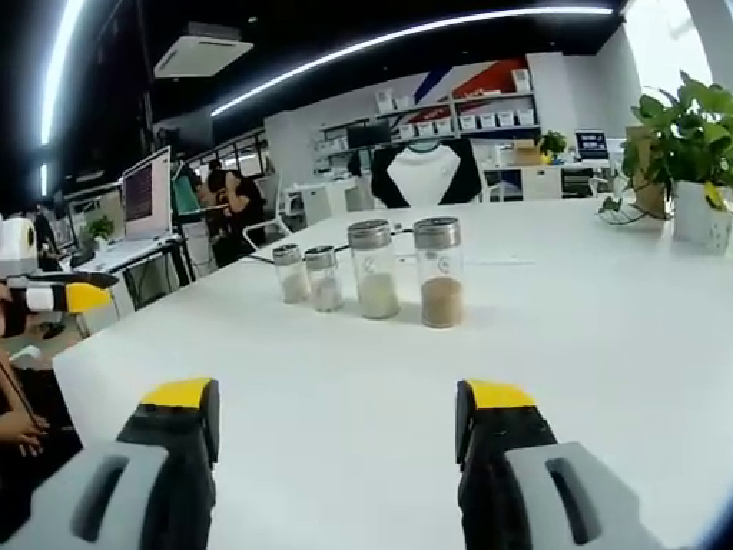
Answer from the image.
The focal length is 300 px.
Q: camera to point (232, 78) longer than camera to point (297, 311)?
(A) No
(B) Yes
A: (B) Yes
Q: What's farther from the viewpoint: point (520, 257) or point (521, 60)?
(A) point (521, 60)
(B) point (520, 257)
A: (A) point (521, 60)
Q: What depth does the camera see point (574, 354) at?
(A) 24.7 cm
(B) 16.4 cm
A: (A) 24.7 cm
